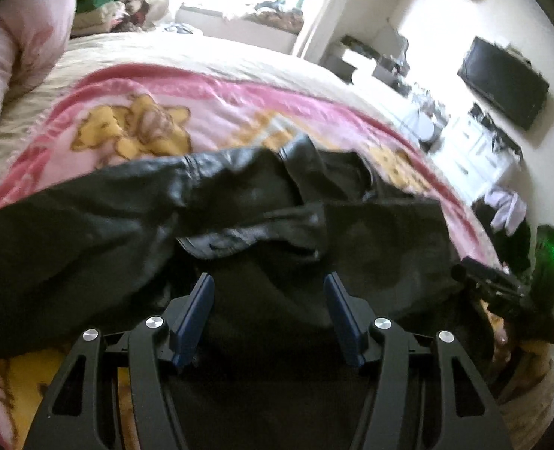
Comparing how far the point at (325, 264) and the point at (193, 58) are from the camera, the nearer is the point at (325, 264).
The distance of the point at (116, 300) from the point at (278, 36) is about 291 cm.
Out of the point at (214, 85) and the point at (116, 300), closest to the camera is the point at (116, 300).
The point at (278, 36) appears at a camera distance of 201 cm.
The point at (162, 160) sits 21 cm from the camera.
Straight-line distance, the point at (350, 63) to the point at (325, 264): 265 cm.
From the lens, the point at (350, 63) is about 199 cm away.
